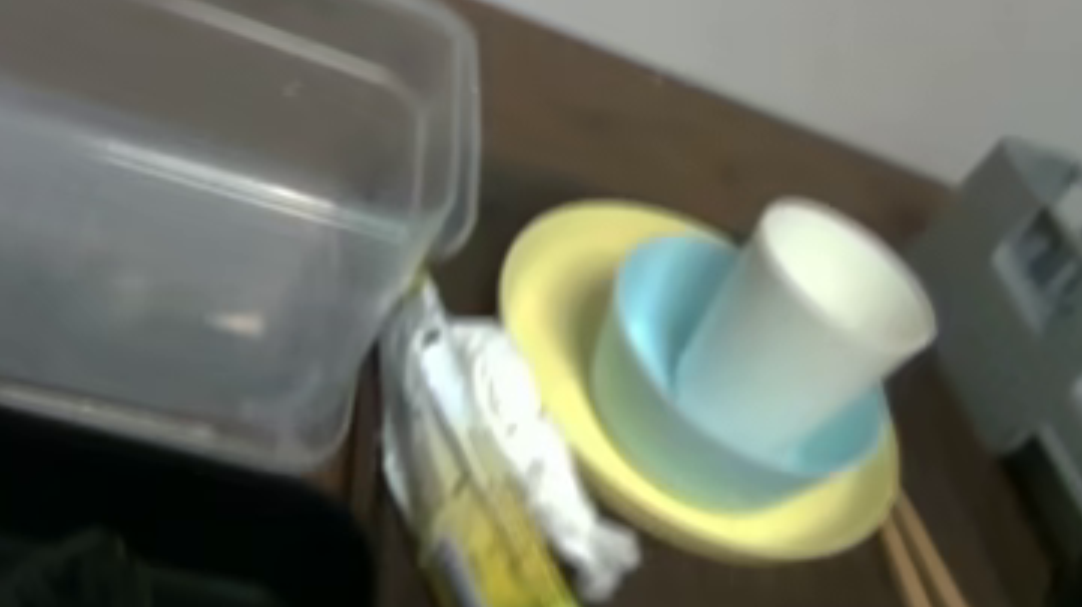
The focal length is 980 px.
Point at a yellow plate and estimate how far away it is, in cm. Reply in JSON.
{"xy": [566, 256], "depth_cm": 44.1}
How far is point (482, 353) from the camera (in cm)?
33.8
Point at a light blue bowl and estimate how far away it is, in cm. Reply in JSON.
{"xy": [692, 458], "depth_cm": 34.4}
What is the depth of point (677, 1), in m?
0.632
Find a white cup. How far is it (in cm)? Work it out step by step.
Location: (819, 317)
Endpoints: (723, 290), (877, 384)
Apparent size = √((877 - 723)² + (384 - 290)²) = 180 px
True size ≈ 6.5 cm
Distance = focal length · true size / apparent size = 980 · 6.5 / 180 = 35.4 cm
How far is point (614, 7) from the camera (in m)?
0.631
